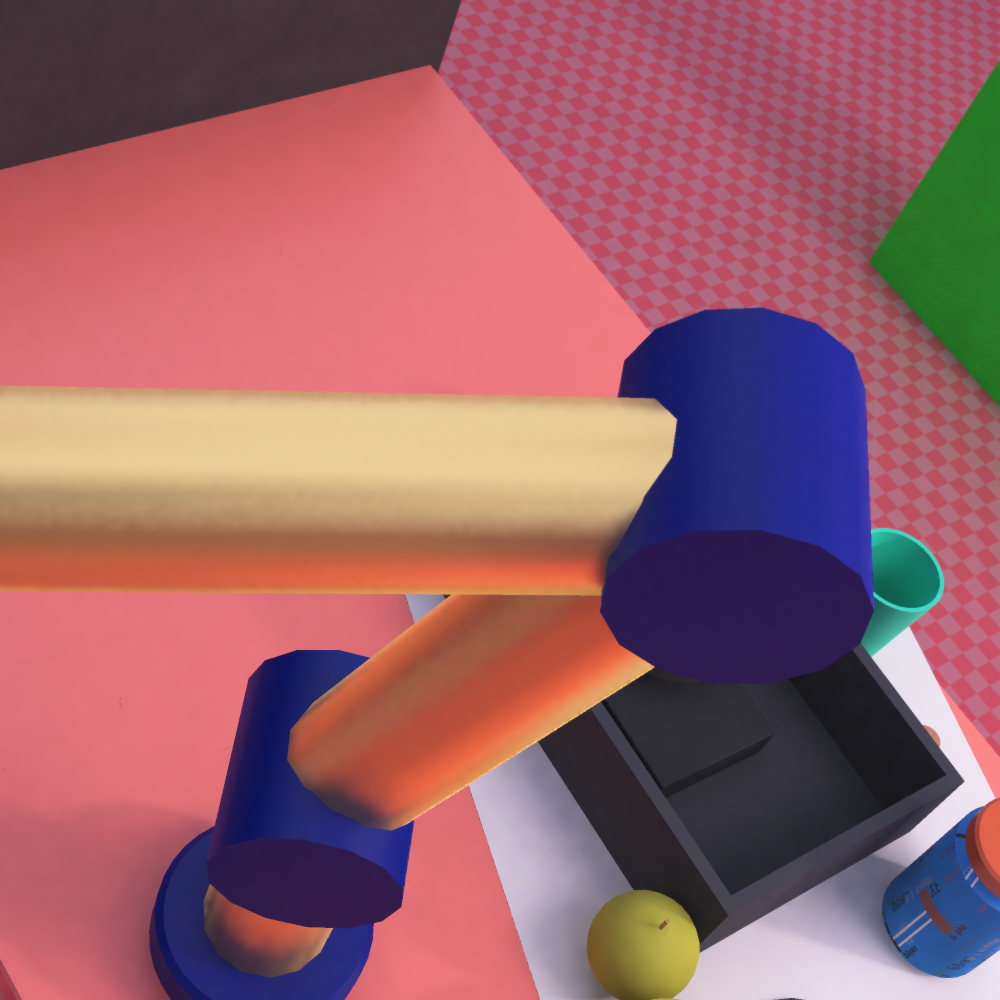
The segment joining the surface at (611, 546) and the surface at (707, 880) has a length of 458 millimeters.
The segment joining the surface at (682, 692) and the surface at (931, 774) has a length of 164 millimeters.
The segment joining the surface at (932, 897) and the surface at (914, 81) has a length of 2138 millimeters.
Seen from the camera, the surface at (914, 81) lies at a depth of 2889 millimeters.
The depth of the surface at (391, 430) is 568 millimeters.
